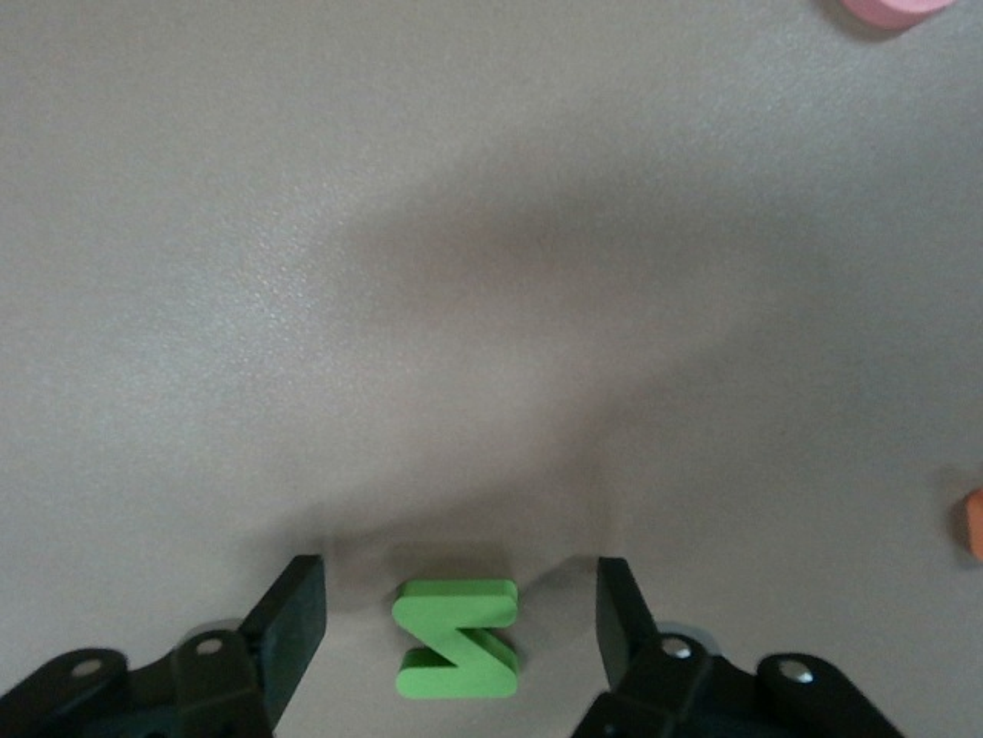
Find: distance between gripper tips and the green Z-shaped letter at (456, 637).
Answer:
1.2 centimeters
